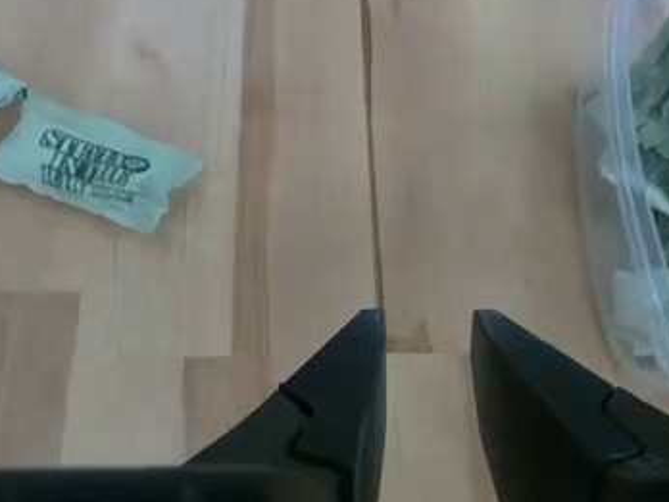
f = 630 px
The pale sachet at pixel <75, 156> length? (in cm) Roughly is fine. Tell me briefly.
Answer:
Approximately 5 centimeters.
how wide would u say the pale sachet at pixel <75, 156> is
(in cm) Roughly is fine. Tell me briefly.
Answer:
That'd be about 3 centimeters.
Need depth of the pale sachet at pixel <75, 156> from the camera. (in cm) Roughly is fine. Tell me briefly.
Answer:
Looks like 19 centimeters.
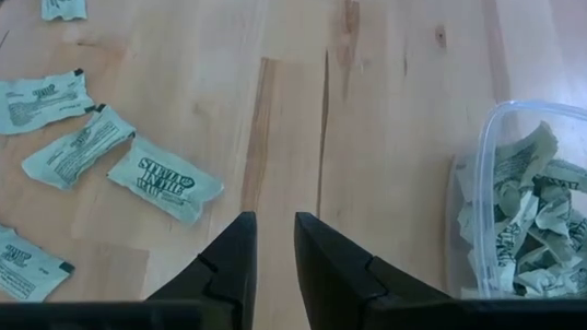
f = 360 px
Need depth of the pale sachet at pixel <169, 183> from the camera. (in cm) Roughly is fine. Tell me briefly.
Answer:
Looks like 20 centimeters.
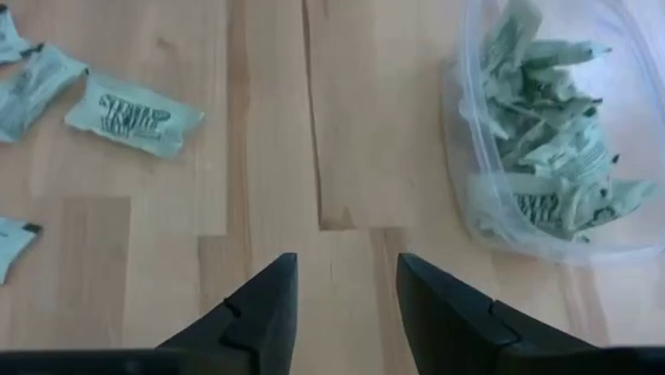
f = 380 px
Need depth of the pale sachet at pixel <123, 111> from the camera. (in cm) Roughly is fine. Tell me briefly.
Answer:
Looks like 18 centimeters.
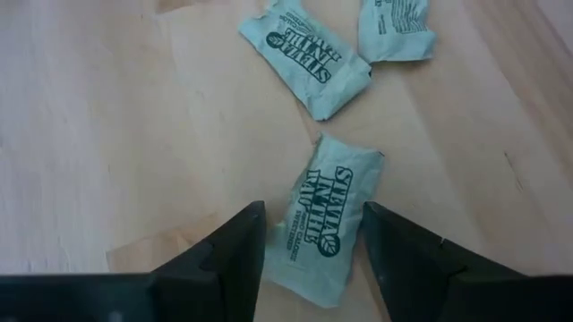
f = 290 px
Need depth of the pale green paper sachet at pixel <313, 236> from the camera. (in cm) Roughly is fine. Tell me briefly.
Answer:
Looks like 11 centimeters.
